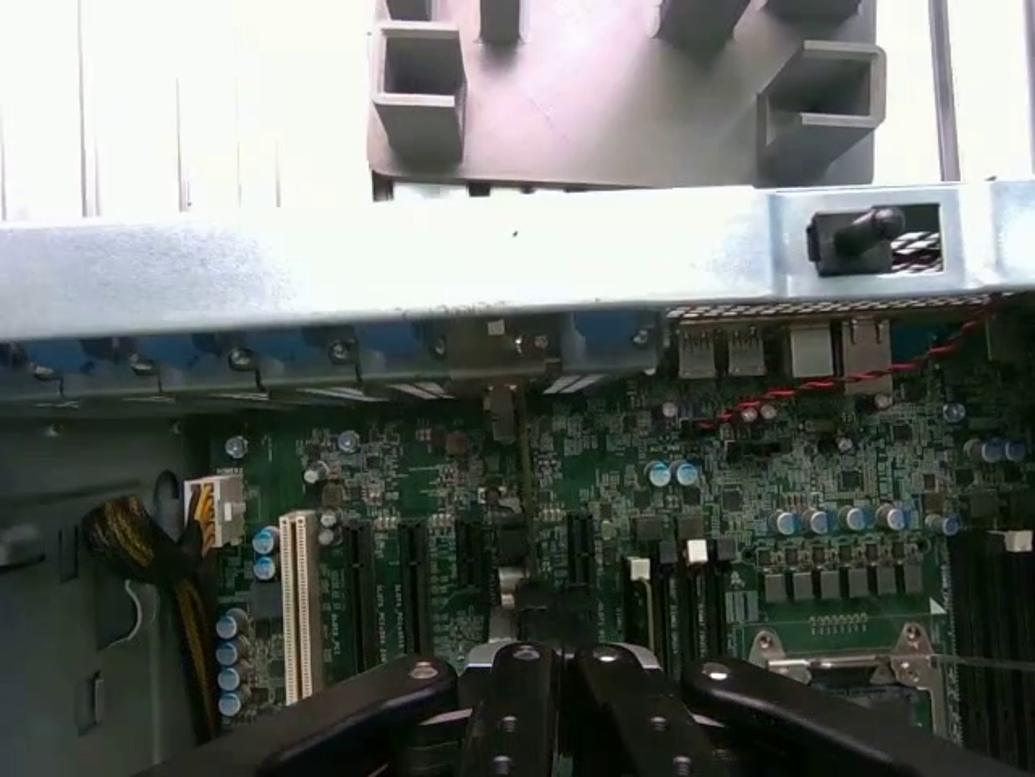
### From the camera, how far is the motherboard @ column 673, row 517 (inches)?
9.3 inches

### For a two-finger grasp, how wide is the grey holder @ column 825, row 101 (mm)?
49 millimeters

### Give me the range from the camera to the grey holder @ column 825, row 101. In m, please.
0.241 meters

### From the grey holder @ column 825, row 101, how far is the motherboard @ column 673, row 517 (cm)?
16.9 centimeters

